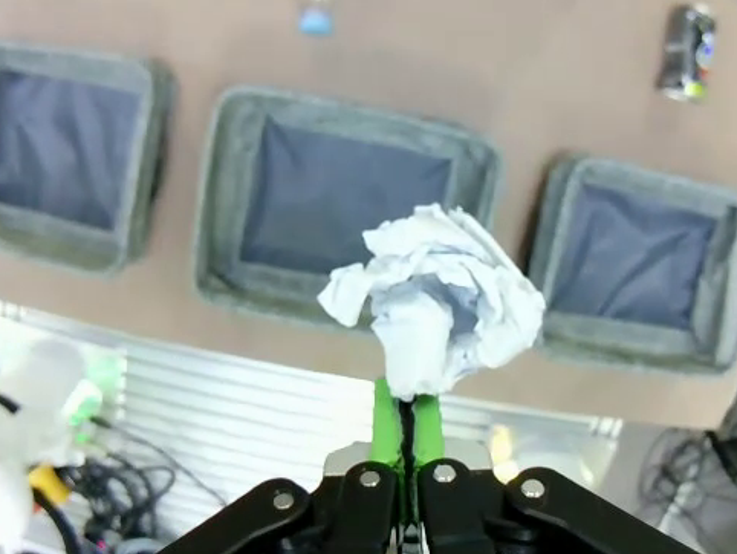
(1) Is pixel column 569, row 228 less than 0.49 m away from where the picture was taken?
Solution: No.
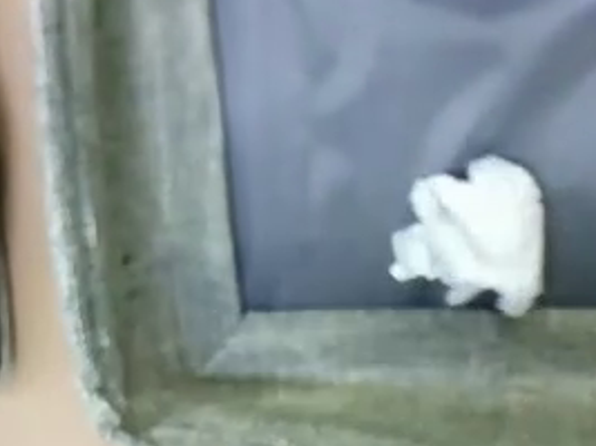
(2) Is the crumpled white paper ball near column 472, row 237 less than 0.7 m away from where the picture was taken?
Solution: Yes.
